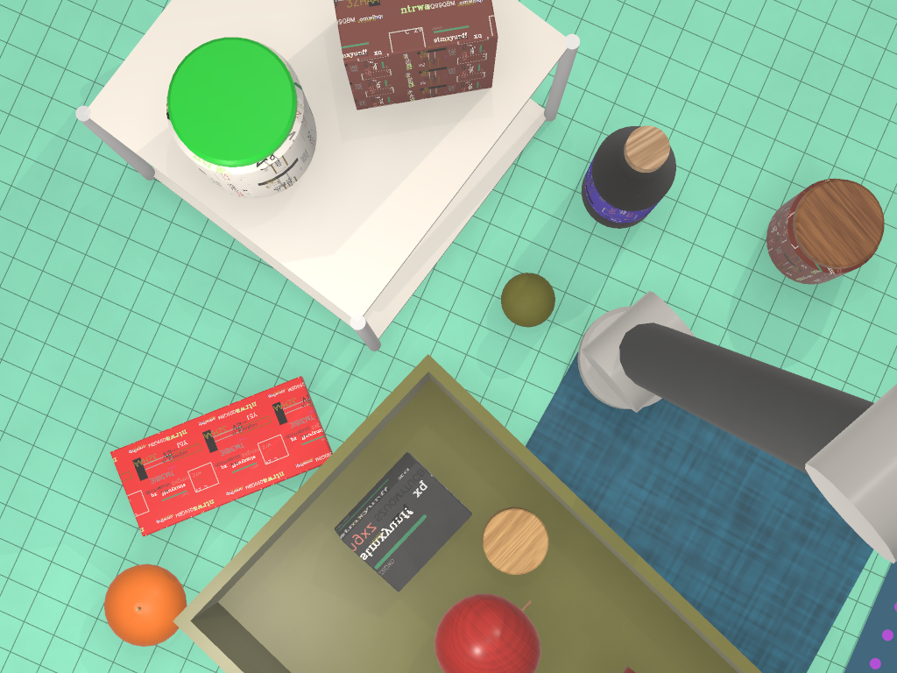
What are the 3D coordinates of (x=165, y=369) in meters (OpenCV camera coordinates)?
(-0.225, 0.026, 1.564)

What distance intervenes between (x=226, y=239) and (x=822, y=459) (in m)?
0.768

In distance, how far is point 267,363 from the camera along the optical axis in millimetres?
1564

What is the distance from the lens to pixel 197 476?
153.7cm

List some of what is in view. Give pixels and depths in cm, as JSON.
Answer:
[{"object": "jar", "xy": [825, 231], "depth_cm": 144.6}, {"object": "ball", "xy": [527, 300], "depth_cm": 152.4}]

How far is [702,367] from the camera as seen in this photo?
1.199 m

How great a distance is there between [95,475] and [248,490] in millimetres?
126

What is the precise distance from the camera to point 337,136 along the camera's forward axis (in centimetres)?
128.5

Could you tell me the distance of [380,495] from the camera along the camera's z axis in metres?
1.508

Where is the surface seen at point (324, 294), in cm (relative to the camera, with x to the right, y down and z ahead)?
(-8.1, -2.7, 128.0)

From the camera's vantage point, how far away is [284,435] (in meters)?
1.539

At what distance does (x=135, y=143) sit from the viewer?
50.59 inches

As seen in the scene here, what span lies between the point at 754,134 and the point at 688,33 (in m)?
0.097

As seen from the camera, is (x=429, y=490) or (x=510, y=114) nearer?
(x=510, y=114)

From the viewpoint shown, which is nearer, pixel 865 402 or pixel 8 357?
pixel 865 402

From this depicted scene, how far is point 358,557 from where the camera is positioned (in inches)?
61.06

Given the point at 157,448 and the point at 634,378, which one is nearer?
the point at 634,378

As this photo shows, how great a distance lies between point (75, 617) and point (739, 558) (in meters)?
0.527
